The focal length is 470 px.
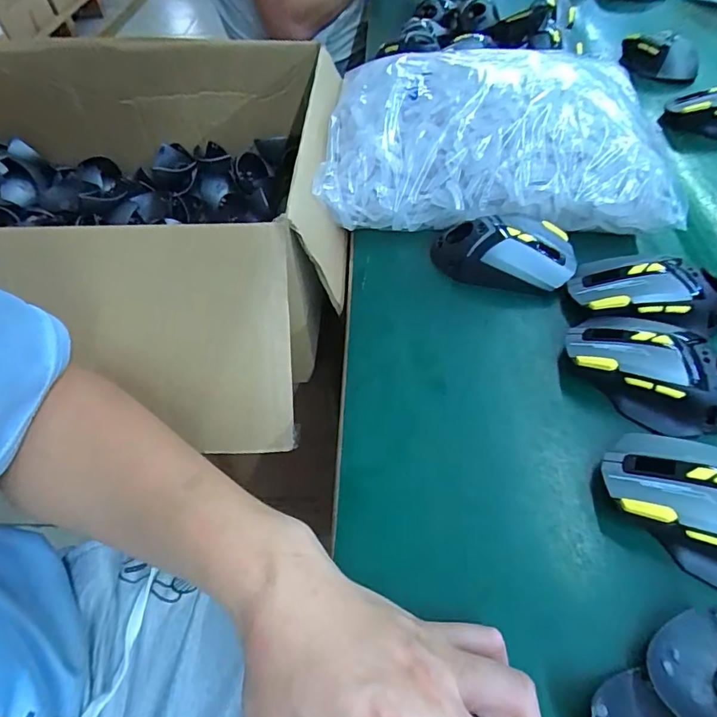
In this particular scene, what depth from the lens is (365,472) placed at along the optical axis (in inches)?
12.41

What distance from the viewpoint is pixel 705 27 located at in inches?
29.07

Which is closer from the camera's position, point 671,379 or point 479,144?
point 671,379

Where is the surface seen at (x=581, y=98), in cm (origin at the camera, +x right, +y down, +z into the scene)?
(19.9, -23.2, 42.2)

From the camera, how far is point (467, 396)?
1.148ft

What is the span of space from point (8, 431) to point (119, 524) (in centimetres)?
8.0

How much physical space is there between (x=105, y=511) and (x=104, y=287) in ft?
0.598

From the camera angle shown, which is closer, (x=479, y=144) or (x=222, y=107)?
(x=479, y=144)

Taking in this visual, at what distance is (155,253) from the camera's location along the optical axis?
0.362m

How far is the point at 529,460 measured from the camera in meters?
0.315

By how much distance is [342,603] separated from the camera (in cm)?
22.9

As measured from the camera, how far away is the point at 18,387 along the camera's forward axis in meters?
0.265

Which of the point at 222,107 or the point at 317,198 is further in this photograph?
the point at 222,107

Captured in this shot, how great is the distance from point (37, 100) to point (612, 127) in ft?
2.384

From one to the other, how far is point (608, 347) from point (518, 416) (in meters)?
0.080

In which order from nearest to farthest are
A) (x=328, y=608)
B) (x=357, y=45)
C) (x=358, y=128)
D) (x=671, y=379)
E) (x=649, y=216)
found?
(x=328, y=608), (x=671, y=379), (x=649, y=216), (x=358, y=128), (x=357, y=45)

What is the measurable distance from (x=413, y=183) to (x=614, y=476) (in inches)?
11.54

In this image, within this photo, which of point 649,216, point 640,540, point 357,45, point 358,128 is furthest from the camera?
point 357,45

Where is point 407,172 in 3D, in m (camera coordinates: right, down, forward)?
(0.045, -0.171, 0.434)

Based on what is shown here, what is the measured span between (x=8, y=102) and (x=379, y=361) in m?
0.686

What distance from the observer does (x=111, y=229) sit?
35.5 centimetres

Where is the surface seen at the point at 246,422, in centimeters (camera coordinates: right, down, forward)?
(-9.0, 5.1, 38.0)

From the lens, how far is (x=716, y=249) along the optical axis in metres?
0.440
